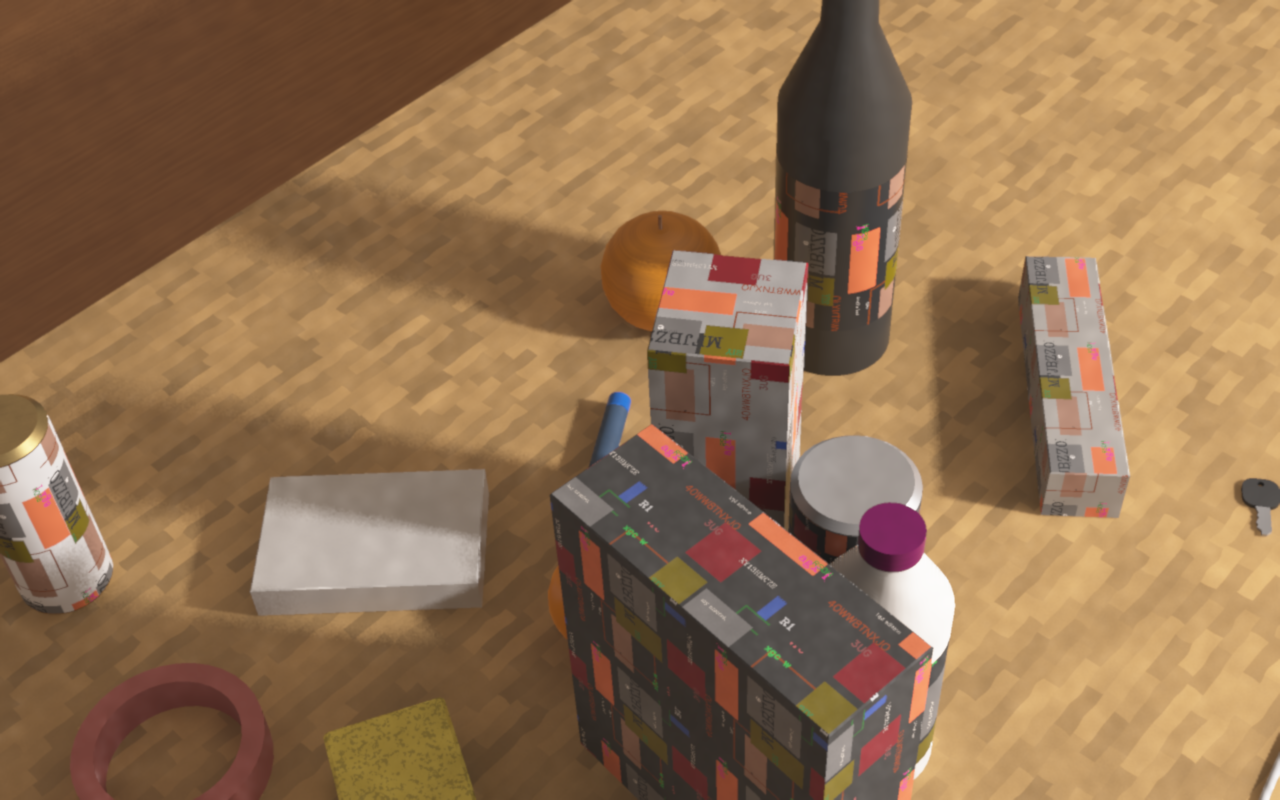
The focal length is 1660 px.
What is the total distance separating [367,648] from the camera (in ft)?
3.024

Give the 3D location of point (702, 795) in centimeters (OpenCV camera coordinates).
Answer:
(2.9, 18.4, 77.5)

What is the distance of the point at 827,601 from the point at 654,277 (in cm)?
39.1

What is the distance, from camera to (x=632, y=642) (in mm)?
742

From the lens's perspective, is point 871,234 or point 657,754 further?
point 871,234

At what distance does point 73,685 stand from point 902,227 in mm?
609

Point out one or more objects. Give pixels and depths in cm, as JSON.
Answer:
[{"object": "box", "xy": [372, 543], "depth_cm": 94.2}]

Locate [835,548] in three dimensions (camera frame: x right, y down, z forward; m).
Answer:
(0.097, 0.074, 0.823)

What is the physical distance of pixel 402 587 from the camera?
922mm

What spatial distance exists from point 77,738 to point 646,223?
45.2cm

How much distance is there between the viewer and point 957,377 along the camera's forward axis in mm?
1045

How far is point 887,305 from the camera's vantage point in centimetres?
102.8

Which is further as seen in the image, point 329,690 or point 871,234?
point 871,234

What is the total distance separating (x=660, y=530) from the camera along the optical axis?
2.324ft

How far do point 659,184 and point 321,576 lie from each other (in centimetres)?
40.9

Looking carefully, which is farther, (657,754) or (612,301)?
(612,301)

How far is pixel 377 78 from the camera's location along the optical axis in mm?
2477

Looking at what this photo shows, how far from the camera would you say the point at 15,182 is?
234.2 cm
